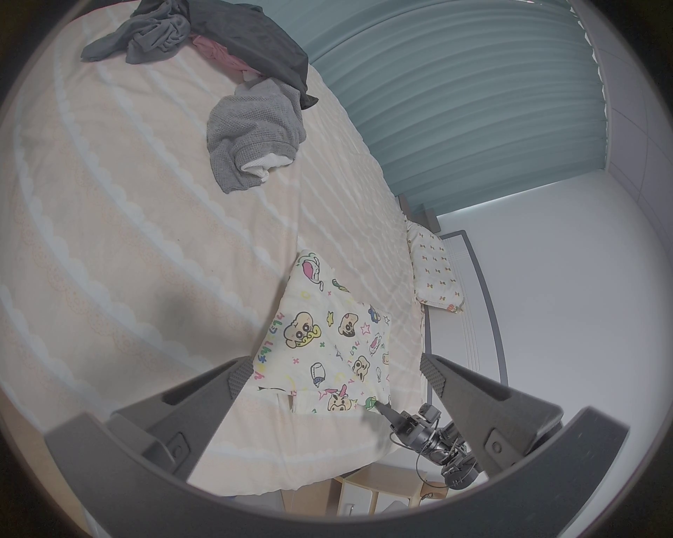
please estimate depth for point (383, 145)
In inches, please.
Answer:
about 49.0in
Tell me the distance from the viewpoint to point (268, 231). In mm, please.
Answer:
about 255mm
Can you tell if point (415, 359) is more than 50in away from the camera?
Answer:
nope
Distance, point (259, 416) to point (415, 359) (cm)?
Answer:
about 76.9cm
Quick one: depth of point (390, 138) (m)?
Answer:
about 1.187m
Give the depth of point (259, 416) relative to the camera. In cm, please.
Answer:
about 16.8cm
